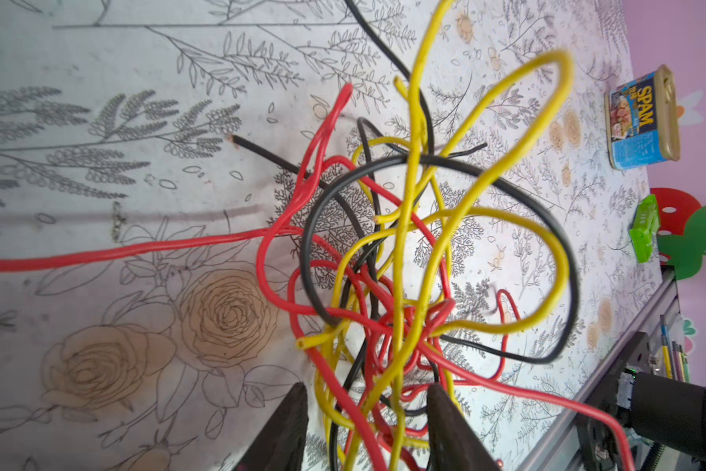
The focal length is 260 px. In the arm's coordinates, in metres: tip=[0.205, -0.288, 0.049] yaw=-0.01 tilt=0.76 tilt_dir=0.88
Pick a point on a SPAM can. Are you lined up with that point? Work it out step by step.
SPAM can: pixel (640, 111)
Spot straight below the gripper: (365, 399)
Gap right in the image: about 0.375 m
Gap up in the image: about 0.216 m
Image right, in the arm's axes = (cos(yaw), sin(yaw)) = (cos(-0.01), sin(-0.01)) = (1.000, -0.010)
Image up, in the arm's axes = (-sin(yaw), cos(yaw)) = (0.010, 1.000)
Move = gap right * image right + gap up * image up = 0.375 * (1.000, -0.010) + 0.216 * (0.010, 1.000) = (0.377, 0.212) m
Target = tip + move = (0.205, -0.288) + (0.377, 0.212) = (0.582, -0.076) m
Length of the move = sqrt(0.377^2 + 0.212^2) = 0.433 m
Lined up (within 0.02 m)? 0.433 >= 0.02, so no
